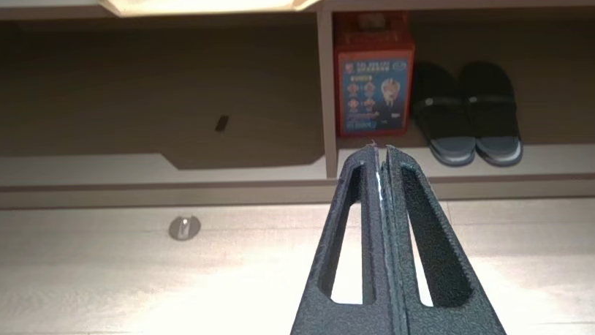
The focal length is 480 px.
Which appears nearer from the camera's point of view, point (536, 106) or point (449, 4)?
point (449, 4)

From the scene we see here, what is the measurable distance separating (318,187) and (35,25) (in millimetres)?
843

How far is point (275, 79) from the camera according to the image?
1050 mm

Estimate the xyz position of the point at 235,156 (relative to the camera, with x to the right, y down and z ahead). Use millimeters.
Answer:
(-116, -21, 922)

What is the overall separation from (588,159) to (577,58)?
1.001ft

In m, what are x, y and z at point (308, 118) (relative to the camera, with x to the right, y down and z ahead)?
(0.024, -0.098, 0.968)

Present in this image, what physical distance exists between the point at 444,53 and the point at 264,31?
425 millimetres

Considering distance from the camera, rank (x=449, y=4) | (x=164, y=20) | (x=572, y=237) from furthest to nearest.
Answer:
(x=164, y=20) → (x=572, y=237) → (x=449, y=4)

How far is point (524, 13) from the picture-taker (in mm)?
1112

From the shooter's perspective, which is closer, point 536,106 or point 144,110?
point 536,106

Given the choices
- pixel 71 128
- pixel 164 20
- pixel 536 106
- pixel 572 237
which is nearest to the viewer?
pixel 572 237

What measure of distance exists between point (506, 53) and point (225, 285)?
0.788 metres

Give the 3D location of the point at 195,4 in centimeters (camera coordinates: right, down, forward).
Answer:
(-12.2, -19.9, 59.8)

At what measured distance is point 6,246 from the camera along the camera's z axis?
921mm

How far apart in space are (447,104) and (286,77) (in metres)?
0.353

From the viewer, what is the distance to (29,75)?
3.702ft

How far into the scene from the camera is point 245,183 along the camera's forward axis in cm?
88.5

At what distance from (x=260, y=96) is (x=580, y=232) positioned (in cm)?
67.7

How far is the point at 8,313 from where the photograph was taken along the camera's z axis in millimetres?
832

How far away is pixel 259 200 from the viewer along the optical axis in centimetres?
91.9

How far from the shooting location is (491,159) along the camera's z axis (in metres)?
0.843

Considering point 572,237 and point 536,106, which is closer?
point 572,237

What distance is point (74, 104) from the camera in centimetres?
105.4
